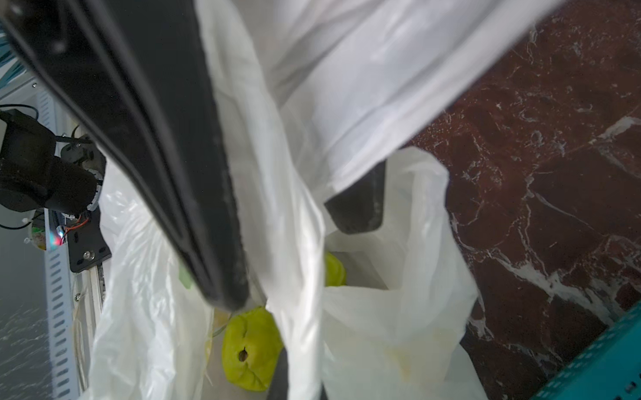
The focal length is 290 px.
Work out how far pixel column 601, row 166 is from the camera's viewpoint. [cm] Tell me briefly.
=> Roughly 30.7 centimetres.
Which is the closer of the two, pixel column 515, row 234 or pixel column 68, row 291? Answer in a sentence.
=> Pixel column 515, row 234 is in front.
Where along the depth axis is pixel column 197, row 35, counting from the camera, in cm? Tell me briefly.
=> Depth: 4.2 centimetres.
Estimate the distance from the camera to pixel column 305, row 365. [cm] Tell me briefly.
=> Around 7.0 centimetres.
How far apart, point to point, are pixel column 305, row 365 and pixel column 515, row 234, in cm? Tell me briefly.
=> About 30.0 centimetres apart.
